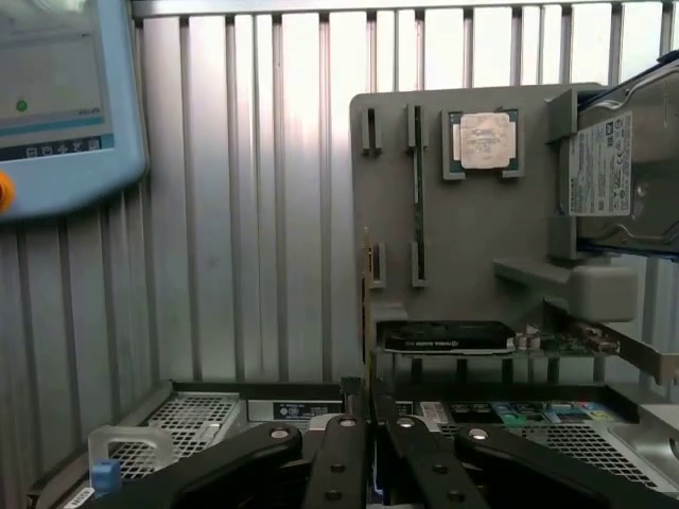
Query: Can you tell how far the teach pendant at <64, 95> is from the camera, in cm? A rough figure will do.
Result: 33
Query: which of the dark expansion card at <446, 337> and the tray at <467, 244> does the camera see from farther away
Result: tray
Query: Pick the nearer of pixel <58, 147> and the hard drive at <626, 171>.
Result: hard drive at <626, 171>
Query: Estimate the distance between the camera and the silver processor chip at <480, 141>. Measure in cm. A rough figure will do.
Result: 32
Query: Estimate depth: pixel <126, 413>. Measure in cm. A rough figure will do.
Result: 32
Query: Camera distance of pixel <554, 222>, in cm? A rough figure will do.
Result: 33
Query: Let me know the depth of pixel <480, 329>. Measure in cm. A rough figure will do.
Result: 30
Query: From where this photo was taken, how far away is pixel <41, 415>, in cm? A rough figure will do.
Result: 38
